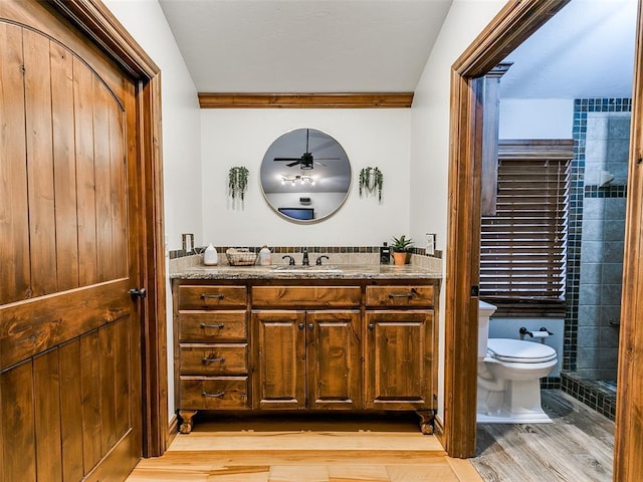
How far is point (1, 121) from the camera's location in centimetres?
101

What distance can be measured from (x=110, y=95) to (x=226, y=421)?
6.31 ft

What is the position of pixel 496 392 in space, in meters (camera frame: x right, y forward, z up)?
(1.14, 2.21, -0.98)

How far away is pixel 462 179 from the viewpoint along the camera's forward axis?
5.67ft

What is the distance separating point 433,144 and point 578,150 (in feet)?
4.41

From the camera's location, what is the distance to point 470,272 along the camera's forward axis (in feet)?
5.74

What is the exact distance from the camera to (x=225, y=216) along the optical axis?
106 inches

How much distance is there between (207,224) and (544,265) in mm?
2638

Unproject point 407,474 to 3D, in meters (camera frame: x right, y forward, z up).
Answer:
(0.42, 1.67, -1.14)

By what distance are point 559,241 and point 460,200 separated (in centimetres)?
145

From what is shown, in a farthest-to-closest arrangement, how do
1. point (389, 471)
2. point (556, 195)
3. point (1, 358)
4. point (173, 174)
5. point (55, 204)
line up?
point (556, 195), point (173, 174), point (389, 471), point (55, 204), point (1, 358)

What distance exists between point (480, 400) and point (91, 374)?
7.28 feet

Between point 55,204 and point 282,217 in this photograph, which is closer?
point 55,204

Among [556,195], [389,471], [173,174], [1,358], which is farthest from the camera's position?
[556,195]

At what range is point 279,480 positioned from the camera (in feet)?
5.35

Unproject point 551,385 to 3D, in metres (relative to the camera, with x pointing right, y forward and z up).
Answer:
(1.76, 2.62, -1.11)

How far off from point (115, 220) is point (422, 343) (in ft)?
5.70

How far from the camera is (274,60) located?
2.24 metres

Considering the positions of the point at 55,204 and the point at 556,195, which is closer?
the point at 55,204

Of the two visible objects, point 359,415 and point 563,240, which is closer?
point 359,415

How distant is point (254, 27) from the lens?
6.52ft

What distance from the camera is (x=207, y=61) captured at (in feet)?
7.34

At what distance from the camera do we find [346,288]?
78.5 inches
